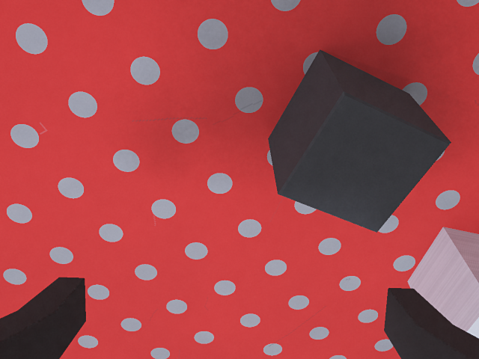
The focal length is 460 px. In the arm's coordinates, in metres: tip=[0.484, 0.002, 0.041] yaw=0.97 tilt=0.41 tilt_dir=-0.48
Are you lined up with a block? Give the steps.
Block: pixel (451, 277)
Going straight down, the gripper lands at: (230, 140)
Error right in the image ~ 0.125 m
Error up in the image ~ -0.072 m
Image right, in the arm's axes = (cos(yaw), sin(yaw)) = (cos(0.97), sin(0.97)) = (0.565, 0.825)
Image up, in the arm's axes = (-sin(yaw), cos(yaw)) = (-0.825, 0.565)
Move = error right * image right + error up * image up = 0.125 * (0.565, 0.825) + (-0.072) * (-0.825, 0.565) = (0.130, 0.062) m
New position = tip + move = (0.484, 0.002) + (0.130, 0.062) = (0.614, 0.064) m
Length of the move = sqrt(0.130**2 + 0.062**2) = 0.144 m
Lined up (within 0.02 m)? 0.144 >= 0.02, so no
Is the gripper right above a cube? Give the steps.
Cube: pixel (352, 143)
Going straight down, the gripper lands at: (230, 140)
Error right in the image ~ 0.047 m
Error up in the image ~ 0.026 m
Image right, in the arm's axes = (cos(yaw), sin(yaw)) = (cos(0.97), sin(0.97)) = (0.565, 0.825)
Image up, in the arm's axes = (-sin(yaw), cos(yaw)) = (-0.825, 0.565)
Move = error right * image right + error up * image up = 0.047 * (0.565, 0.825) + 0.026 * (-0.825, 0.565) = (0.005, 0.053) m
New position = tip + move = (0.484, 0.002) + (0.005, 0.053) = (0.489, 0.055) m
Length of the move = sqrt(0.005**2 + 0.053**2) = 0.053 m
Lined up (within 0.02 m)? 0.053 >= 0.02, so no
